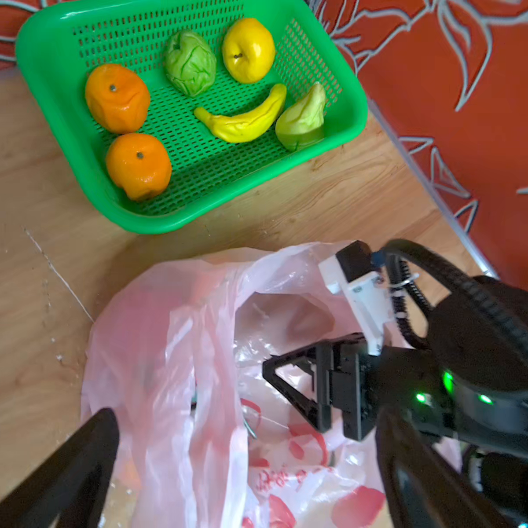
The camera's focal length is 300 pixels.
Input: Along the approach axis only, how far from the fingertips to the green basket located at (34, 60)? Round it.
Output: 0.29 metres or so.
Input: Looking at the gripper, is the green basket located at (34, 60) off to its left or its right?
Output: Left, that's it.
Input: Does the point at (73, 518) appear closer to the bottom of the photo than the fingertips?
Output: Yes.
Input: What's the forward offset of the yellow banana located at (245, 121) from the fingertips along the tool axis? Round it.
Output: 0.39 metres forward.
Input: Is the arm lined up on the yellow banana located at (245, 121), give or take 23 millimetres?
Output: no
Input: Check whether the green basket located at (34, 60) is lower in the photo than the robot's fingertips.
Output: No.
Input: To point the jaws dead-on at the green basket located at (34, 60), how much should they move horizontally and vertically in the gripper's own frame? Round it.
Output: It's 0.21 metres left and 0.12 metres up.
